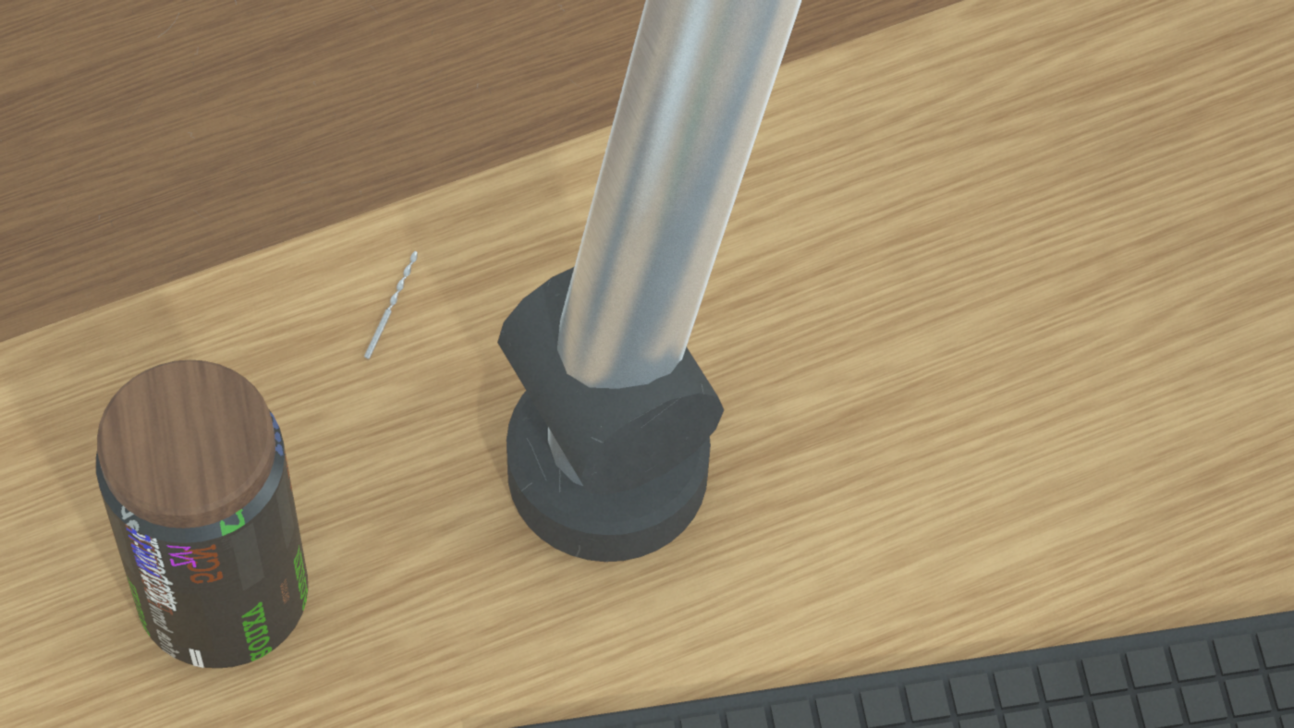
The jar located at [202, 513] has a depth from the camera of 3.8 feet.
Between the point at [601, 455] and the point at [605, 108], the nearer to the camera turns out to be the point at [601, 455].
The picture puts the point at [984, 623] at a depth of 4.3 feet.
The jar located at [202, 513] and the point at [575, 343] sit about 0.5 feet from each other.
The z-distance from the camera to the point at [294, 448] is 4.4 feet.
Of the two, the point at [472, 292] and the point at [615, 162], the one nearest the camera is the point at [615, 162].
The distance separating the point at [472, 292] and the point at [605, 108] is roughly 3.8 feet.
The Euclidean distance from the point at [615, 162] to the point at [294, 448] measures 0.9 feet.
